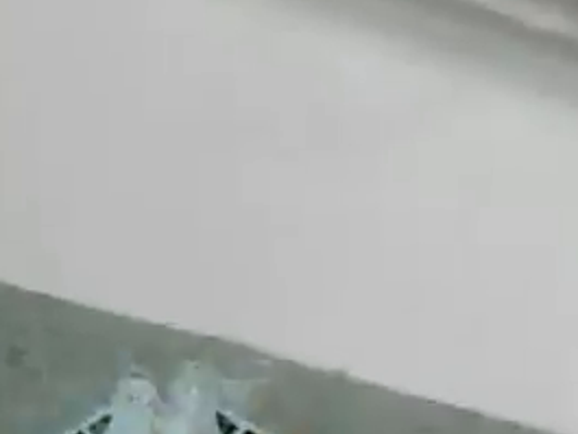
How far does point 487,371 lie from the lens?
2.090 ft

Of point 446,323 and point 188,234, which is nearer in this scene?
point 188,234

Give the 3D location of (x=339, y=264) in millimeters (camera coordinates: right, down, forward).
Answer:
(29, 28, 585)

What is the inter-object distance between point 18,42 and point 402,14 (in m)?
0.196

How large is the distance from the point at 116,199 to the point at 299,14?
0.456 ft

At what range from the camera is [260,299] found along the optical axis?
587 mm

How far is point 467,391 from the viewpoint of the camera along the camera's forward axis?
642 mm

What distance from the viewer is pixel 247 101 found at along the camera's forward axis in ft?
1.739

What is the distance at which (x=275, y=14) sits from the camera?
1.679ft

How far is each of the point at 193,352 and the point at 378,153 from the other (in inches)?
6.09

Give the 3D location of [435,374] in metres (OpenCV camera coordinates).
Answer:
(0.091, 0.099, 0.632)

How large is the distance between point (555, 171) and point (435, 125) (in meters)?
0.078

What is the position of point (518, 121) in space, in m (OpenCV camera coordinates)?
(0.123, -0.051, 0.562)

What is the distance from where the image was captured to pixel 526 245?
1.966 ft

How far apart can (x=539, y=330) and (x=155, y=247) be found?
0.805ft

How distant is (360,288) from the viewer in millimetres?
595

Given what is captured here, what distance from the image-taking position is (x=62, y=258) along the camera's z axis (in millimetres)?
552

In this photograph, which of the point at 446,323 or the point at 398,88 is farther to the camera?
the point at 446,323

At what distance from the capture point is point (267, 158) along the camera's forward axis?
546mm

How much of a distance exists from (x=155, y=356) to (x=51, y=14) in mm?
196
